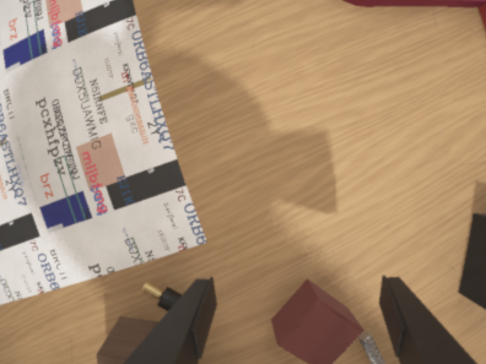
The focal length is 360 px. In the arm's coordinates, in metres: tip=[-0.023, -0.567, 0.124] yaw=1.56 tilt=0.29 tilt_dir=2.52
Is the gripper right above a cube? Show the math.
Cube: at (314, 326)
Going straight down, the gripper lands at: (277, 248)
Error right in the picture ≈ 0.013 m
Error up in the picture ≈ -0.032 m
Picture right, in the arm's axes = (cos(yaw), sin(yaw)) = (cos(1.56), sin(1.56)) = (0.011, 1.000)
Picture up, in the arm's axes = (-sin(yaw), cos(yaw)) = (-1.000, 0.011)
Move = error right · picture right + error up · picture up = 0.013 · (0.011, 1.000) + (-0.032) · (-1.000, 0.011) = (0.032, 0.013) m
Goal = tip + move = (-0.023, -0.567) + (0.032, 0.013) = (0.009, -0.554) m
Length of the move = √(0.032² + 0.013²) = 0.035 m
Lined up (within 0.02 m)? 0.035 ≥ 0.02, so no
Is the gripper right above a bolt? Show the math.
Bolt: at (376, 359)
Going straight down, the gripper lands at: (277, 248)
Error right in the picture ≈ 0.056 m
Error up in the picture ≈ -0.072 m
Picture right, in the arm's axes = (cos(yaw), sin(yaw)) = (cos(1.56), sin(1.56)) = (0.011, 1.000)
Picture up, in the arm's axes = (-sin(yaw), cos(yaw)) = (-1.000, 0.011)
Move = error right · picture right + error up · picture up = 0.056 · (0.011, 1.000) + (-0.072) · (-1.000, 0.011) = (0.073, 0.055) m
Goal = tip + move = (-0.023, -0.567) + (0.073, 0.055) = (0.050, -0.512) m
Length of the move = √(0.073² + 0.055²) = 0.091 m
Lined up (within 0.02 m)? 0.091 ≥ 0.02, so no
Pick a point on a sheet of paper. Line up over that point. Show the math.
Sheet of paper: at (32, 135)
Going straight down, the gripper lands at: (277, 248)
Error right in the picture ≈ -0.136 m
Error up in the picture ≈ 0.062 m
Picture right, in the arm's axes = (cos(yaw), sin(yaw)) = (cos(1.56), sin(1.56)) = (0.011, 1.000)
Picture up, in the arm's axes = (-sin(yaw), cos(yaw)) = (-1.000, 0.011)
Move = error right · picture right + error up · picture up = -0.136 · (0.011, 1.000) + 0.062 · (-1.000, 0.011) = (-0.063, -0.135) m
Goal = tip + move = (-0.023, -0.567) + (-0.063, -0.135) = (-0.086, -0.702) m
Length of the move = √((-0.063)² + (-0.135)²) = 0.149 m
Lined up before moving (within 0.02 m)? 0.149 ≥ 0.02, so no
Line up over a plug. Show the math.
Plug: at (164, 298)
Going straight down, the gripper lands at: (277, 248)
Error right in the picture ≈ -0.060 m
Error up in the picture ≈ -0.023 m
Picture right, in the arm's axes = (cos(yaw), sin(yaw)) = (cos(1.56), sin(1.56)) = (0.011, 1.000)
Picture up, in the arm's axes = (-sin(yaw), cos(yaw)) = (-1.000, 0.011)
Move = error right · picture right + error up · picture up = -0.060 · (0.011, 1.000) + (-0.023) · (-1.000, 0.011) = (0.022, -0.060) m
Goal = tip + move = (-0.023, -0.567) + (0.022, -0.060) = (-0.001, -0.627) m
Length of the move = √(0.022² + (-0.060)²) = 0.064 m
Lined up before moving (within 0.02 m)? 0.064 ≥ 0.02, so no
